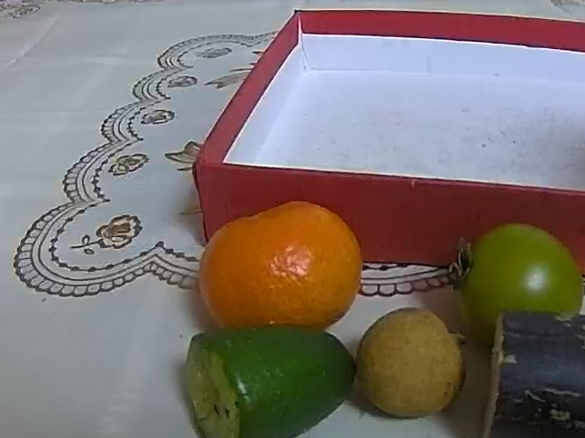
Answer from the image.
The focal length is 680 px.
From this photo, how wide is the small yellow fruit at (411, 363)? Maybe 2.5 centimeters.
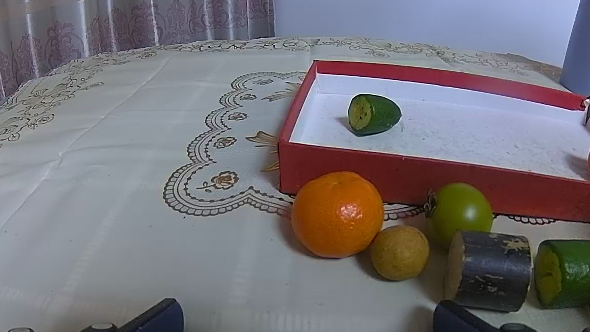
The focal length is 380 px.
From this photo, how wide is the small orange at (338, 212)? Maybe 4.3 centimeters.
